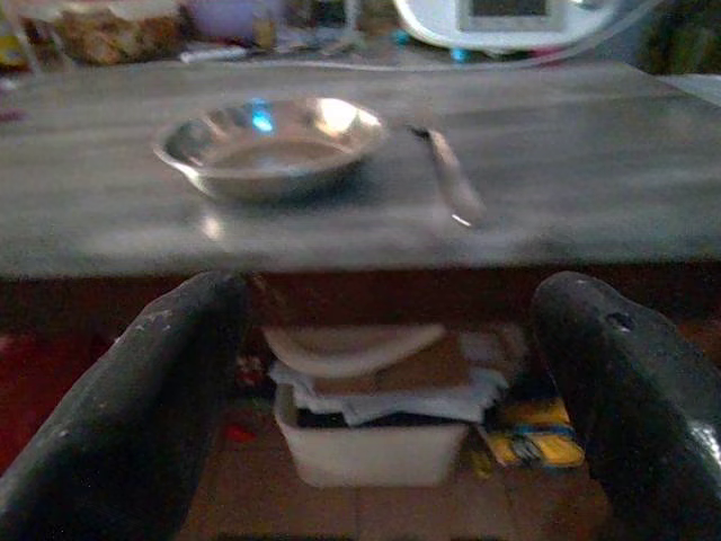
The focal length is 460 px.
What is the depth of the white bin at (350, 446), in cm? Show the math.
Physical size: about 32.4 cm
Opposite edges: (282, 431), (451, 468)
Apparent size = sqrt((451 - 282)^2 + (468 - 431)^2) = 173 px
Distance = focal length * physical size / apparent size = 460 * 32.4 / 173 = 86.2 cm
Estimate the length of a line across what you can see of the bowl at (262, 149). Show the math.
Physical size: about 13.5 cm
Opposite edges: (156, 152), (378, 147)
Apparent size = sqrt((378 - 156)^2 + (152 - 147)^2) = 222 px
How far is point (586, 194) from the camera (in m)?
0.288
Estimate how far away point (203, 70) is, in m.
0.541
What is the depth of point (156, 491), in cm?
6.4
